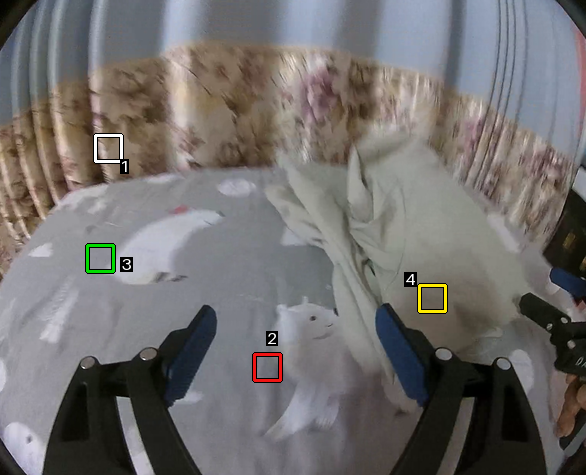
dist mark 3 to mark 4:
0.34 m.
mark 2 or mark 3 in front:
Mark 2.
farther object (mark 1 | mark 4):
Mark 1.
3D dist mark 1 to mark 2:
0.50 m.
